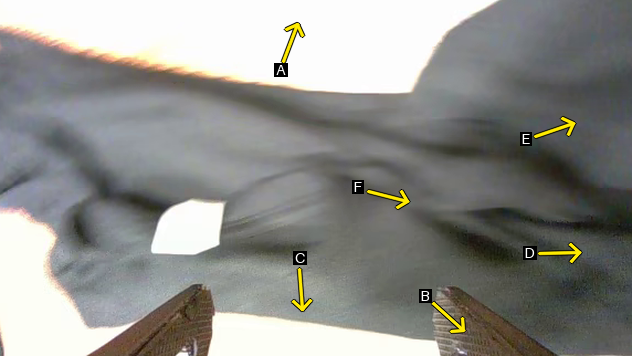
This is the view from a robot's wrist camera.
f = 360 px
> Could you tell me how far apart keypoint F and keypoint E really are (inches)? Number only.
3.1
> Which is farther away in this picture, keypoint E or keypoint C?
keypoint C
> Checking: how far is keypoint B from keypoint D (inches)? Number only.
4.3
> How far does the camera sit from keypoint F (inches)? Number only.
7.2
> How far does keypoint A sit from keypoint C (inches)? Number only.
6.6
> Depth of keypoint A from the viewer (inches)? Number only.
7.4
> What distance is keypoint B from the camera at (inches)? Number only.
3.1
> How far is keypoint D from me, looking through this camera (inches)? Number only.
5.9
